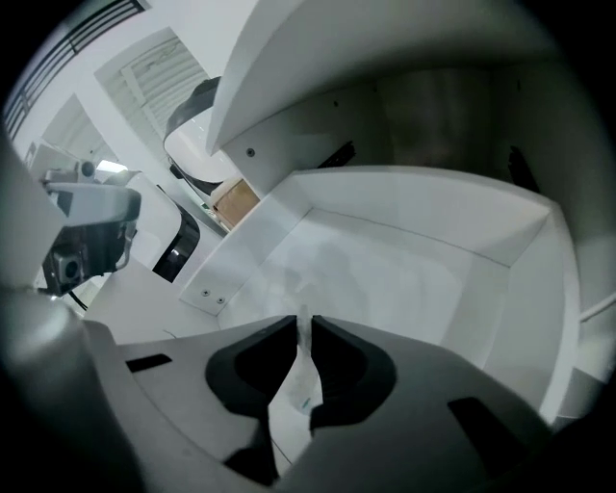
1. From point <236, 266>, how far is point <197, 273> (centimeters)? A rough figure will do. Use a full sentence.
In the real scene, point <236, 266> and point <197, 273> are separated by 7 centimeters, point to point.
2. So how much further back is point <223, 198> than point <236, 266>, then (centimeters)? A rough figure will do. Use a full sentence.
Along the optical axis, point <223, 198> is offset behind point <236, 266> by 7 centimeters.
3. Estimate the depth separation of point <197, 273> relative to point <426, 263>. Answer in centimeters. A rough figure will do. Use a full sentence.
The depth of point <197, 273> minus the depth of point <426, 263> comes out to 8 centimeters.
